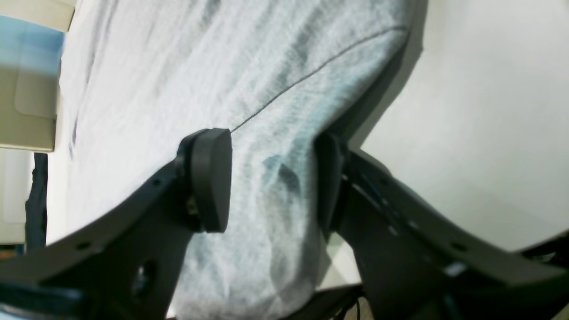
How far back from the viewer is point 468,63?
7.6 centimetres

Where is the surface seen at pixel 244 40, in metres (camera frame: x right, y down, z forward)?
(-0.023, -0.069, 0.140)

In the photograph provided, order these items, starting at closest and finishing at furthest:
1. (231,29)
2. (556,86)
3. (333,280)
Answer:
(556,86), (333,280), (231,29)

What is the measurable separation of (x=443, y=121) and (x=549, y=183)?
0.104ft

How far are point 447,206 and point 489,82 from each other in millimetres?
40

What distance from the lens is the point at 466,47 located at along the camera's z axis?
3.02 inches

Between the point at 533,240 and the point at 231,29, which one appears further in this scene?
the point at 231,29

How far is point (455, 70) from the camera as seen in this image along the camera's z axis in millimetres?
78

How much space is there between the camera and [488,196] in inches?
2.93

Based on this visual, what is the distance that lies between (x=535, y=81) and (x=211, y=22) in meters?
0.163

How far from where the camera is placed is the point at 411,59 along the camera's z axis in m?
0.086

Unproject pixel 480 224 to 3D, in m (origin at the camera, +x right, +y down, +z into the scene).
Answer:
(0.061, 0.020, 0.076)

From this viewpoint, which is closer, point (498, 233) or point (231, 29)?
point (498, 233)

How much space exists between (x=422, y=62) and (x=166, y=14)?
195 mm

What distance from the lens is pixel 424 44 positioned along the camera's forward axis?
85mm

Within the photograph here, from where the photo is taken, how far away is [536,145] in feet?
0.221

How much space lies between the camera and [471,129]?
75mm

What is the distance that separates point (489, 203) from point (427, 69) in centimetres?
4.8

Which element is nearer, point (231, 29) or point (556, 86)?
point (556, 86)

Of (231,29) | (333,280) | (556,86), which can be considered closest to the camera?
(556,86)

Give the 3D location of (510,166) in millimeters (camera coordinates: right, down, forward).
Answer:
(66, 2, 71)

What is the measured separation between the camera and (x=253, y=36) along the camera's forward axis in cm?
13.4
